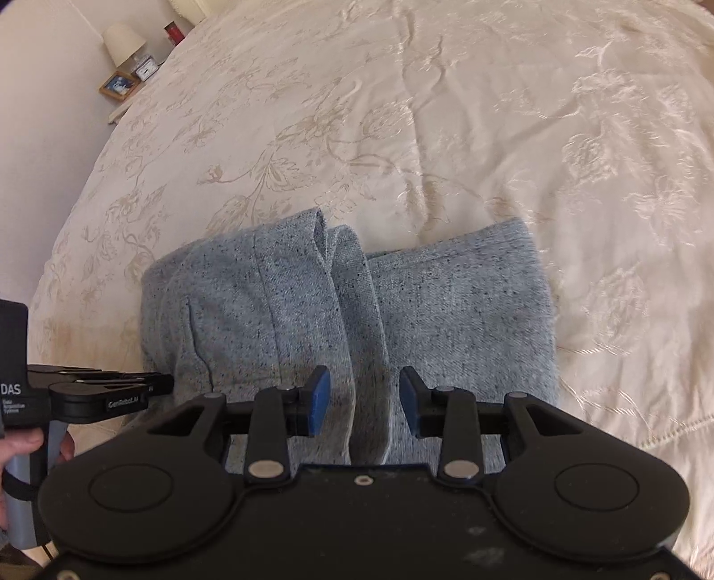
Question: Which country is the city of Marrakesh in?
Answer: Marrakesh is in Morocco.

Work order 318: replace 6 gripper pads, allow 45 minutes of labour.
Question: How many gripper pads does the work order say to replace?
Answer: The work order says to replace 6 gripper pads.

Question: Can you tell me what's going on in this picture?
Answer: A black gripper is positioned over a folded grey-blue garment on a cream, floral-patterned bedspread, while a hand holds another gripper device at the left.

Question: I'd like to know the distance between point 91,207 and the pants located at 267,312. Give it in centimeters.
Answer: 60.2

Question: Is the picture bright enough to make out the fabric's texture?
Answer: Yes, the light is good enough to show the speckled weave clearly.

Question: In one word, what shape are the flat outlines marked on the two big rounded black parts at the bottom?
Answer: Oval

